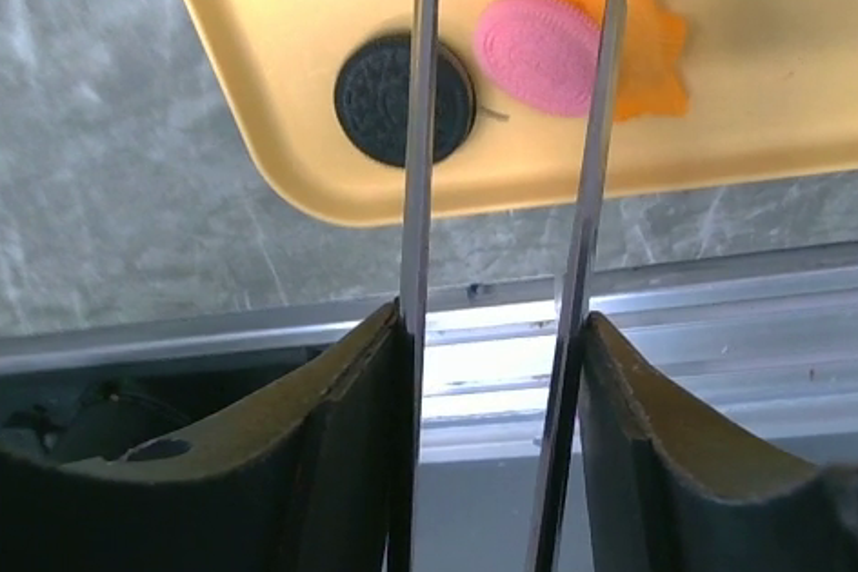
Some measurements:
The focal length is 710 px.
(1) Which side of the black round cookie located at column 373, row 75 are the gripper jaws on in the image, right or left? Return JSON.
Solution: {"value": "right"}
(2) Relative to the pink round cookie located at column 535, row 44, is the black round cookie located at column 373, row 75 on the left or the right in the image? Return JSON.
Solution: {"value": "left"}
